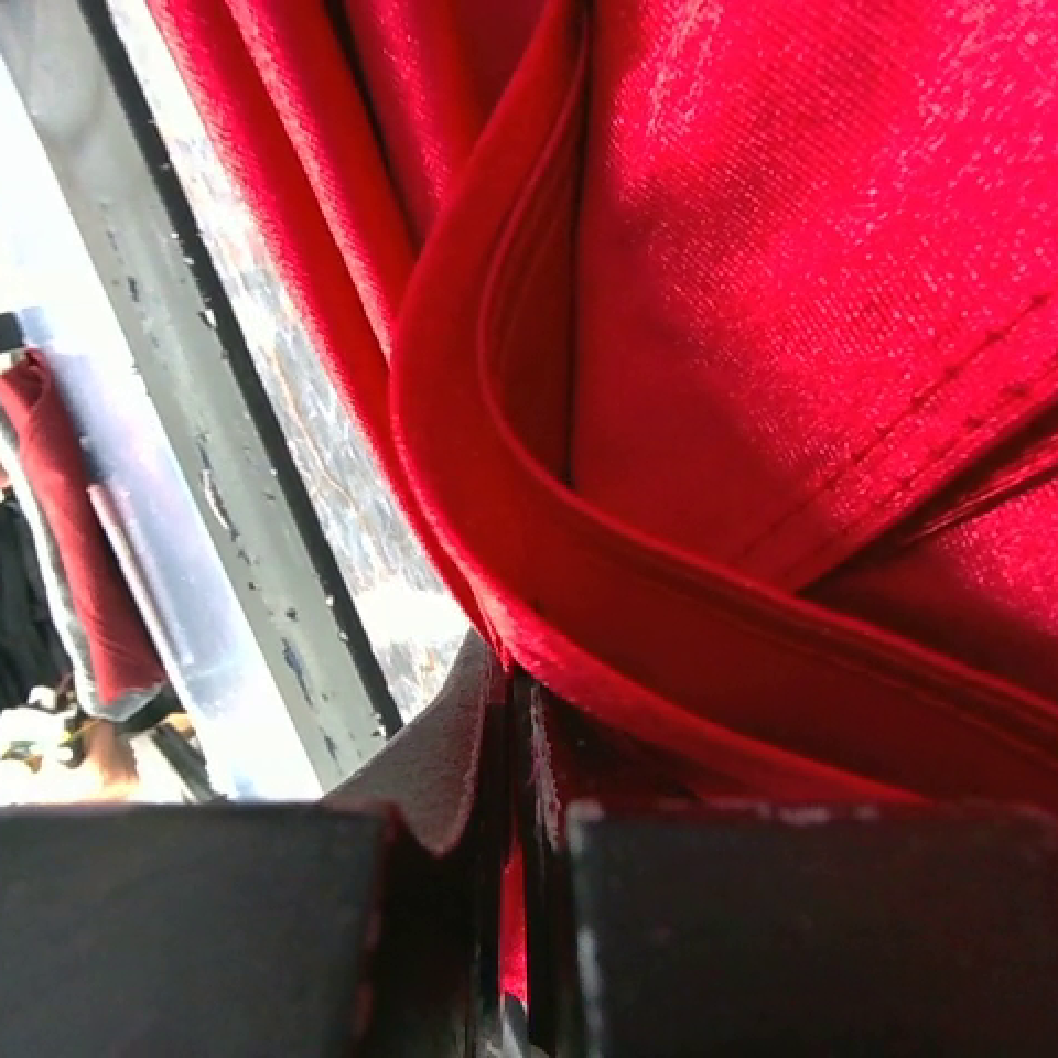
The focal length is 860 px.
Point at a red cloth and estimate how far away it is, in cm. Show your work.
Position in the image: (54, 461)
Endpoints: (20, 361), (133, 691)
Apparent size = √((133 - 20)² + (691 - 361)²) = 349 px
Physical size ≈ 25.1 cm
Distance = focal length × physical size / apparent size = 860 × 25.1 / 349 = 61.9 cm
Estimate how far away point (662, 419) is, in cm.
9.3
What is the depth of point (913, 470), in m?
0.073
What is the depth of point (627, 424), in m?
0.096
